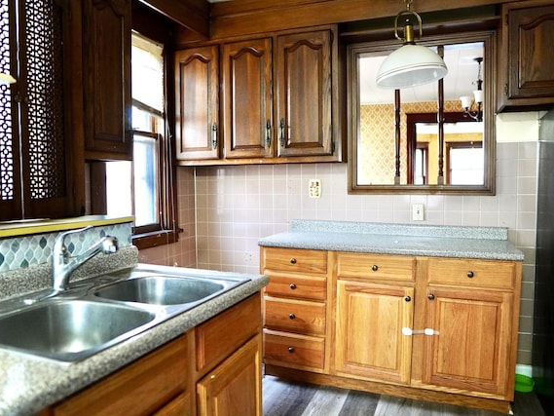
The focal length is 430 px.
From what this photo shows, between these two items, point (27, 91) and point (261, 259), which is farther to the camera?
point (261, 259)

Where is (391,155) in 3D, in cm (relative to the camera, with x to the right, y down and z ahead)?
(99, -45, 367)

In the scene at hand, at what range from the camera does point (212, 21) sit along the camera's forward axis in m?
2.96

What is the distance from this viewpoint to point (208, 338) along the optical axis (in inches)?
51.8

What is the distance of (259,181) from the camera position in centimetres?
322

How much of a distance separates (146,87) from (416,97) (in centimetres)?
223

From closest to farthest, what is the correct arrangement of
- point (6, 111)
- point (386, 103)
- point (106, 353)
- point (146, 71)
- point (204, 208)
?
point (106, 353) → point (6, 111) → point (146, 71) → point (204, 208) → point (386, 103)

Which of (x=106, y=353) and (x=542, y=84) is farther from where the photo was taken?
(x=542, y=84)

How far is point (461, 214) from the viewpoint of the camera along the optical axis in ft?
8.98

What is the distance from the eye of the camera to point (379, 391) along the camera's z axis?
98.0 inches

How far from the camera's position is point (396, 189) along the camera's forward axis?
9.41 ft

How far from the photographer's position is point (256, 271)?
10.8ft

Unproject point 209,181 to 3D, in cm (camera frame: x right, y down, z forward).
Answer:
(-53, -21, 337)

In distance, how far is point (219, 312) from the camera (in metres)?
1.35

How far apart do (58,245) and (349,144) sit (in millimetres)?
2005

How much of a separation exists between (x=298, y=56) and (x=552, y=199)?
170 cm

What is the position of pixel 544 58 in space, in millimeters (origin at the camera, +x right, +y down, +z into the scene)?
(1437, -799, 2268)

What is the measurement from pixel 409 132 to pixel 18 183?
2.87 metres

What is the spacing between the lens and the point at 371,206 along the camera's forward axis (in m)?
2.94

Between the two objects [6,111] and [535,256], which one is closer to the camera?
[6,111]

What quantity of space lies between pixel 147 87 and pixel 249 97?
0.69m

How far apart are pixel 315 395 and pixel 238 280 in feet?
4.24

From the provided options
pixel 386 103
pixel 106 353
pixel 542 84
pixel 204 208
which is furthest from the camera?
pixel 386 103
